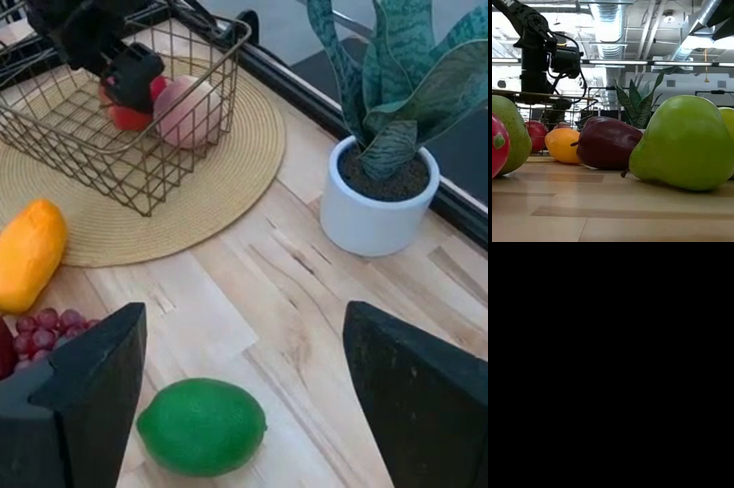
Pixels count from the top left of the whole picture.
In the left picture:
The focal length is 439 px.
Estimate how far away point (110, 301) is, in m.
0.419
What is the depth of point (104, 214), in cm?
48.1
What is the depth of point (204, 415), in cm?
29.1
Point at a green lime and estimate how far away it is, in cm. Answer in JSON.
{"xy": [201, 425], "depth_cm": 28.9}
